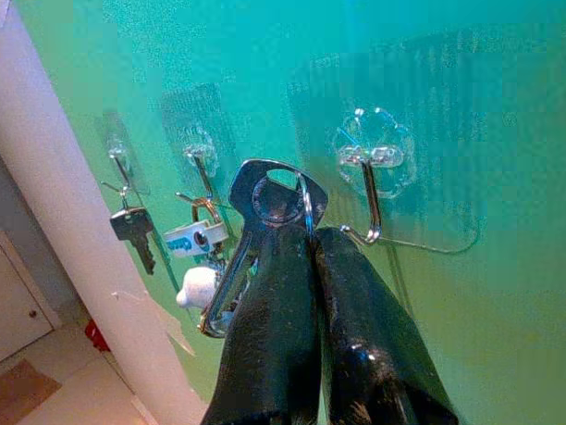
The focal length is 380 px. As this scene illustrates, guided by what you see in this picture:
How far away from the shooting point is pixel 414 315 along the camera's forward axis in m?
0.12

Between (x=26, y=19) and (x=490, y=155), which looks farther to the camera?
(x=26, y=19)

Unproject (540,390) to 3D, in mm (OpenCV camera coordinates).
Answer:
(73, 50, 104)

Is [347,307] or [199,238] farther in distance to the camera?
[199,238]

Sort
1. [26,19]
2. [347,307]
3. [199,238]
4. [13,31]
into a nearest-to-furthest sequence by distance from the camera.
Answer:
1. [347,307]
2. [199,238]
3. [26,19]
4. [13,31]

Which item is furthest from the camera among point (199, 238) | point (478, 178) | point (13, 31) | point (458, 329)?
point (13, 31)

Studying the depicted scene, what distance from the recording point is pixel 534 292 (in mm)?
93

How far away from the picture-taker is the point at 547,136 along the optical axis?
7.6cm

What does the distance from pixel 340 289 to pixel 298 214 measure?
0.131 ft

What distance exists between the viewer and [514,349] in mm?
104

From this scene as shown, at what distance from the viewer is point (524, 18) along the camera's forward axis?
70mm

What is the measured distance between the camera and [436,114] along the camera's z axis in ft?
0.29

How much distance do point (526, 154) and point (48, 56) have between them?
0.30 metres

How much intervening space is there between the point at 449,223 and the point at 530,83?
0.04m

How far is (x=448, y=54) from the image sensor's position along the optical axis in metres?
0.08

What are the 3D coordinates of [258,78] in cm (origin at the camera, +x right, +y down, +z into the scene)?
(-0.8, -4.5, 12.5)

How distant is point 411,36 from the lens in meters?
0.09

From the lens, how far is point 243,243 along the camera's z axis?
11.0 cm

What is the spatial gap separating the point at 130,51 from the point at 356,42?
0.13m

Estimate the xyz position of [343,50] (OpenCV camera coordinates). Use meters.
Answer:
(0.016, -0.043, 0.099)

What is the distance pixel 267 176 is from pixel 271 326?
0.180 ft

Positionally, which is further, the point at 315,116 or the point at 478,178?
the point at 315,116
